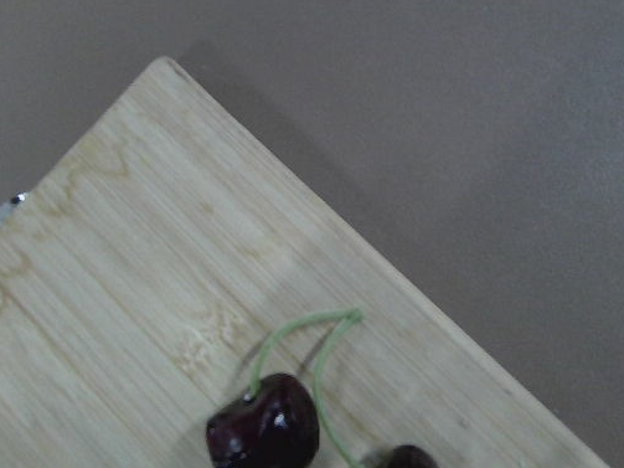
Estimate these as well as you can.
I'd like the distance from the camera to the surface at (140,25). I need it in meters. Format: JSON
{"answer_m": 0.198}

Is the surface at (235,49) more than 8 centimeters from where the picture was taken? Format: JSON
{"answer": true}

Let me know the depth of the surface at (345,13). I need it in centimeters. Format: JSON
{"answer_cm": 18.9}

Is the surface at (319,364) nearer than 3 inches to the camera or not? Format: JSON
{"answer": false}

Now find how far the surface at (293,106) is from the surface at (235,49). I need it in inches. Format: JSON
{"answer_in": 1.1}

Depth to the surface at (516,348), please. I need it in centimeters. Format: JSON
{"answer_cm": 17.1}

